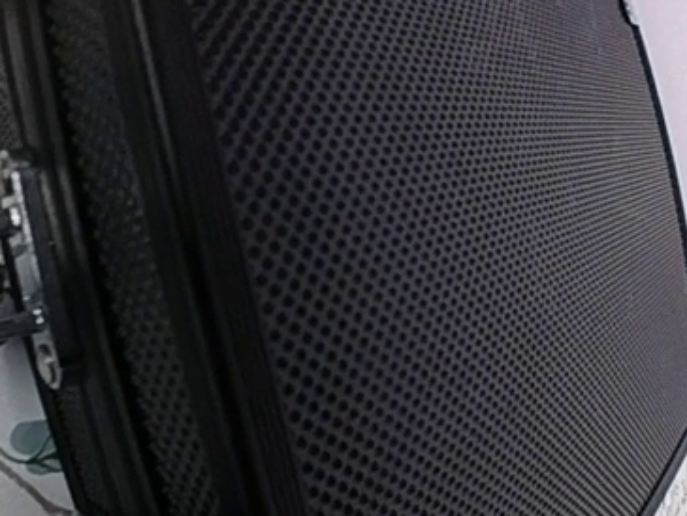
1. Please compare the spot at pixel [307, 467] and the spot at pixel [471, 106] and say which is nearer to the camera. Answer in a sentence.
The nearer to the camera, of the spot at pixel [307, 467] and the spot at pixel [471, 106], is the spot at pixel [307, 467].
2. Which has more distance from the camera: the spot at pixel [334, 262] or the spot at pixel [554, 439]? Answer in a sentence.
As for the spot at pixel [554, 439] and the spot at pixel [334, 262], the farther away is the spot at pixel [554, 439].
3. Identify whichever of the spot at pixel [300, 83] and the spot at pixel [435, 130] lies farther from the camera. Answer in a sentence.
Between the spot at pixel [300, 83] and the spot at pixel [435, 130], the greater distance from the camera belongs to the spot at pixel [435, 130].
4. Give me the depth of the spot at pixel [12, 515]. (Unit: cm) Answer in a sentence.
The camera sees the spot at pixel [12, 515] at a depth of 9.7 cm.
